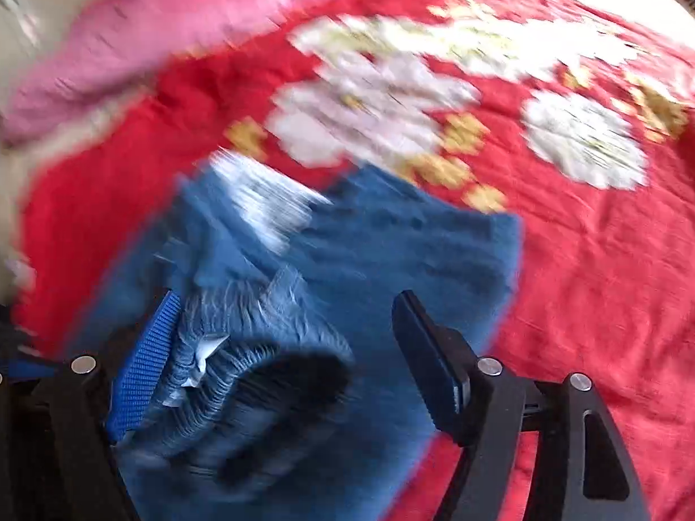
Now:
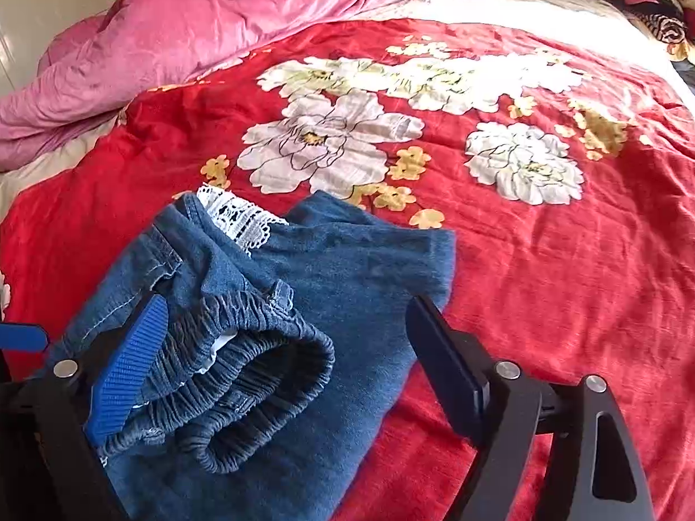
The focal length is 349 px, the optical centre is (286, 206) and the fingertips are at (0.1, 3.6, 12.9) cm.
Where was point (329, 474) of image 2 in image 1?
[362, 501]
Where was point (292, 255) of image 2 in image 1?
[333, 239]
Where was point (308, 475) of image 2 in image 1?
[337, 501]
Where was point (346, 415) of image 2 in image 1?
[385, 437]
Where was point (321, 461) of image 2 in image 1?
[354, 487]
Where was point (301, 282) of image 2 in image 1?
[343, 270]
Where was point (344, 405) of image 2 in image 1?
[383, 425]
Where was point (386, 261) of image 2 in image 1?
[441, 248]
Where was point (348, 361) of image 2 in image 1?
[394, 372]
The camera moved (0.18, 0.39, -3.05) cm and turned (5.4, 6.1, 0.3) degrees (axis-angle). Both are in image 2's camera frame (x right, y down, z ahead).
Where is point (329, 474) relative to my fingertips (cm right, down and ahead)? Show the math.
In image 1: (362, 501)
Lens distortion: too large to triangulate
Depth ≈ 11.4 cm
Right of the camera ≈ 1.8 cm
Down from the camera ≈ 11.3 cm
From the fingertips = (right, down, depth) − fingertips = (1.8, 11.3, 11.4) − (0.1, 3.6, 12.9) = (1.7, 7.7, -1.5) cm
Would closing now pinch that exact spot? no
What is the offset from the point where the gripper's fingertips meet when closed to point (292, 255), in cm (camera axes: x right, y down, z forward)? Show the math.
In image 1: (333, 239)
Lens distortion: small
Corrected for the turn = (333, 239) rotated by (-5.4, -6.1, -0.3) degrees = (296, 272)
Disparity in y = 272 − 255 = 17 px
Pixels from centre = 272 − 206 = 66 px
Depth = (focal length × move down − pixels from centre × move ahead) ÷ disparity = (349 × 0.39 − 66 × (-3.05)) ÷ 17 = (136.11 − (-201.3)) ÷ 17 = 337.41 ÷ 17 = 19.8 cm
Right of the camera = (x − centre x) × depth ÷ focal length = (292 − 286) × 19.8 ÷ 349 = 0.3 cm
Down from the camera = (y − centre y) × depth ÷ focal length = (255 − 206) × 19.8 ÷ 349 = 2.8 cm
From the fingertips = (right, down, depth) − fingertips = (0.3, 2.8, 19.8) − (0.1, 3.6, 12.9) = (0.2, -0.8, 6.9) cm
Would closing now pinch that exact spot? no
